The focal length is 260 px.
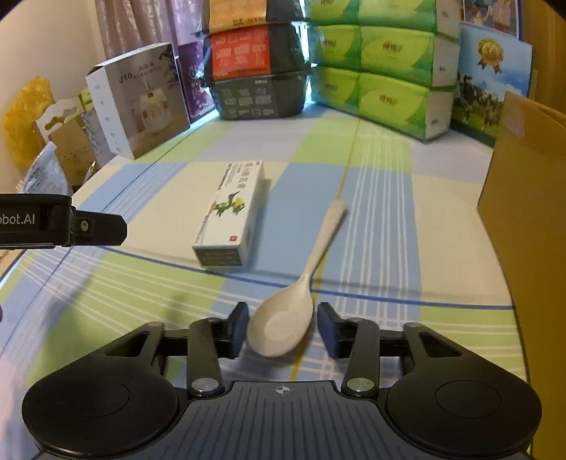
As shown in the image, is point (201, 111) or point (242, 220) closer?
point (242, 220)

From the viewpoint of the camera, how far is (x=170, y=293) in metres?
0.192

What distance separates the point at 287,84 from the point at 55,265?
1.397 ft

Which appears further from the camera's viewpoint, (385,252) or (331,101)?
(331,101)

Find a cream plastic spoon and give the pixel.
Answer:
[323,245]

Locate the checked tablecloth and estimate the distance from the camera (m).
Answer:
(382, 226), 0.218 m

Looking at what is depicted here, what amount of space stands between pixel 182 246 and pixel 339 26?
413 mm

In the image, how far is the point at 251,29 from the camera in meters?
0.319

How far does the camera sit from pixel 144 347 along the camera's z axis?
0.229 feet

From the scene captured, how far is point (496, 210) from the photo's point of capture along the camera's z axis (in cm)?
17.5

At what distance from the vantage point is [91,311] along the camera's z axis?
7.20 inches

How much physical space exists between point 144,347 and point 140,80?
435mm

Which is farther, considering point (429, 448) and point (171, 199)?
point (171, 199)

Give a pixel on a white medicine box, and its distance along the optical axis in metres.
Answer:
(229, 216), 0.207 metres

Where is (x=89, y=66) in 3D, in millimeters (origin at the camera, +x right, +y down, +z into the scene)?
(-1350, -1259, 1172)

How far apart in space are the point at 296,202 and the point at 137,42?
5.652 feet

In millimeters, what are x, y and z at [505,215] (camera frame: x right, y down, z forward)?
(186, -25, 161)

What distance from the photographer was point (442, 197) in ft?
0.780

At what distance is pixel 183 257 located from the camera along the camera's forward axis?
21.8cm

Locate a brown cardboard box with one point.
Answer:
(523, 219)

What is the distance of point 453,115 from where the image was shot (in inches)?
13.68
